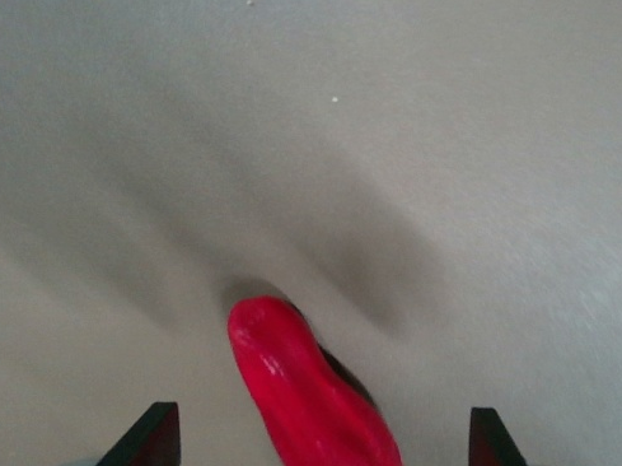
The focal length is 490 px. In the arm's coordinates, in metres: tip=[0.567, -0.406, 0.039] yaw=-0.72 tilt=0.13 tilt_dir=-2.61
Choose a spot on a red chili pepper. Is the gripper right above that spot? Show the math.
Red chili pepper: at (333, 443)
Spot straight below the gripper: (330, 409)
Offset right in the picture ≈ 0.001 m
Offset up in the picture ≈ -0.012 m
Picture right, in the arm's axes = (cos(yaw), sin(yaw)) = (cos(-0.72), sin(-0.72)) = (0.752, -0.659)
Picture up, in the arm's axes = (-sin(yaw), cos(yaw)) = (0.659, 0.752)
Move = offset right * picture right + offset up * picture up = 0.001 * (0.752, -0.659) + (-0.012) * (0.659, 0.752) = (-0.007, -0.010) m
Goal = tip + move = (0.567, -0.406) + (-0.007, -0.010) = (0.560, -0.416) m
Distance to move = sqrt((-0.007)^2 + (-0.010)^2) = 0.012 m
Lined up (within 0.02 m)? 0.012 < 0.02, so yes
